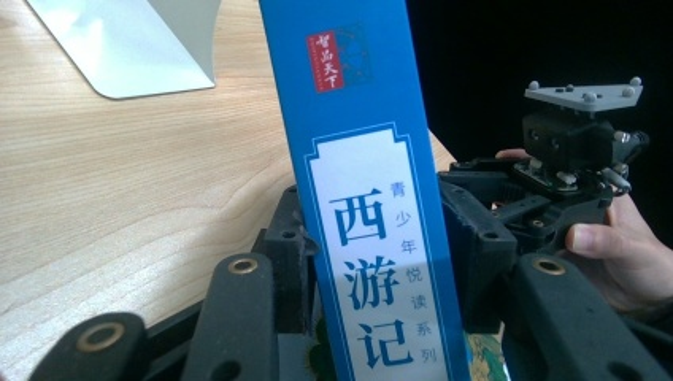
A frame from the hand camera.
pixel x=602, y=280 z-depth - 9 inches
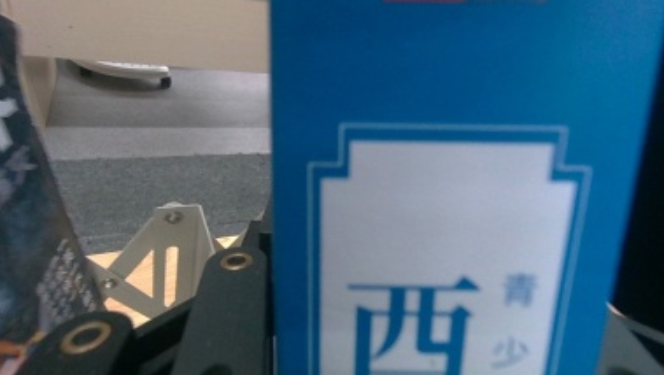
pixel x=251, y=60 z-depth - 55 inches
